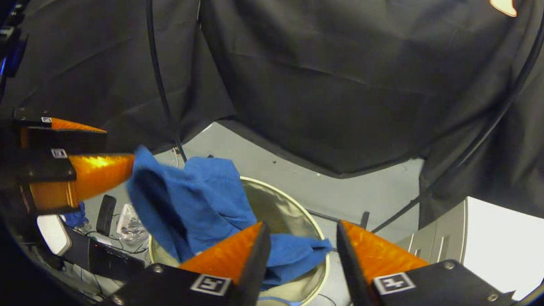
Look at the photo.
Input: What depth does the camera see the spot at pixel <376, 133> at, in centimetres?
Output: About 94.1 centimetres.
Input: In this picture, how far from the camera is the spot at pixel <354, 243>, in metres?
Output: Its depth is about 0.112 metres.
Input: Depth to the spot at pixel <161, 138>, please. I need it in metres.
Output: Looks like 1.065 metres.
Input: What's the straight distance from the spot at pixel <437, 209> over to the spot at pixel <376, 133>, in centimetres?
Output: I'd say 59.9 centimetres.
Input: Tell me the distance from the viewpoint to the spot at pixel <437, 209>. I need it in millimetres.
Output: I'd estimate 873 millimetres.
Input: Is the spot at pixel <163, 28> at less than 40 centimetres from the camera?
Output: No
